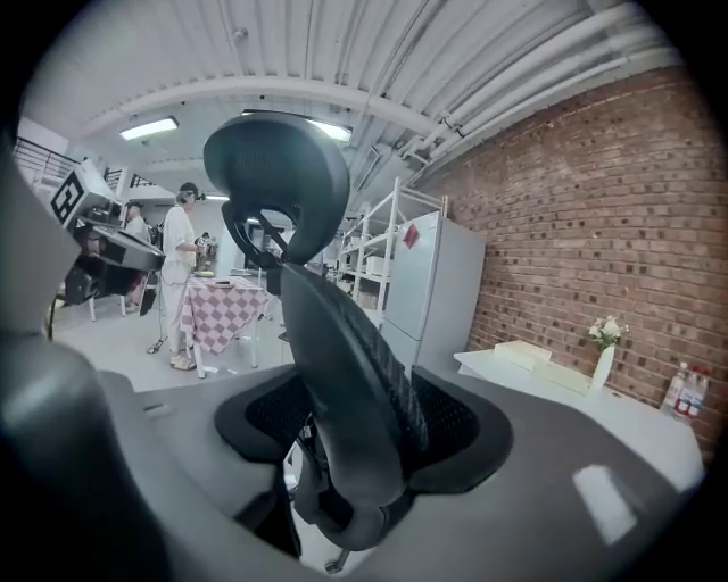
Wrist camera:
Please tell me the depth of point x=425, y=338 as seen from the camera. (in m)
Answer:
1.105 m.
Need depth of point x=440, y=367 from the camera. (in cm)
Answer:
The depth is 120.3 cm.
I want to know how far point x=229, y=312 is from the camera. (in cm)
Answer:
Roughly 116.5 cm from the viewpoint.
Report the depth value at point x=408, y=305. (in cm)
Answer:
122.6 cm or so.
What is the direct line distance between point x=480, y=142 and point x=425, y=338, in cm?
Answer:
I get 195.1 cm.
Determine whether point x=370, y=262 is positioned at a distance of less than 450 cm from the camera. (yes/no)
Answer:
Yes.
